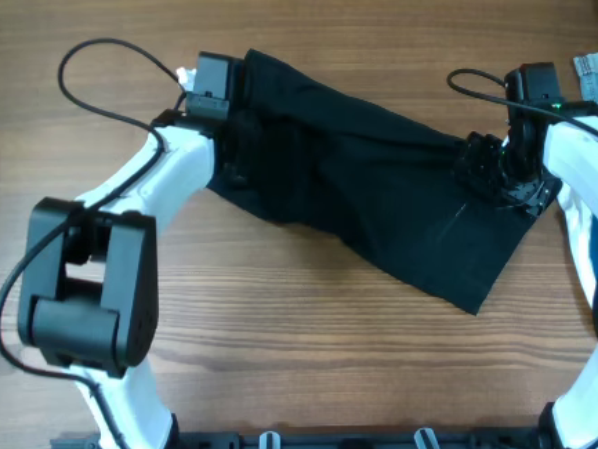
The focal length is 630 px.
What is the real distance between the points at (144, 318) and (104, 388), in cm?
9.2
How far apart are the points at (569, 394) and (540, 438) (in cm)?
7.4
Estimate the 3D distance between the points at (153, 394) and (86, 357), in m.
0.16
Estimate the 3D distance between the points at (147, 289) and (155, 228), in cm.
4.9
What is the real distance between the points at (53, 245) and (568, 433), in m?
0.54
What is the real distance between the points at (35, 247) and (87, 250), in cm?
4.6
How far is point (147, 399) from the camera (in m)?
0.62
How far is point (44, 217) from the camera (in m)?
0.48
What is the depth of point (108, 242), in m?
0.51
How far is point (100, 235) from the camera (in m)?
0.51
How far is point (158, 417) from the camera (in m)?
0.66
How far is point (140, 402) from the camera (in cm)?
60.1
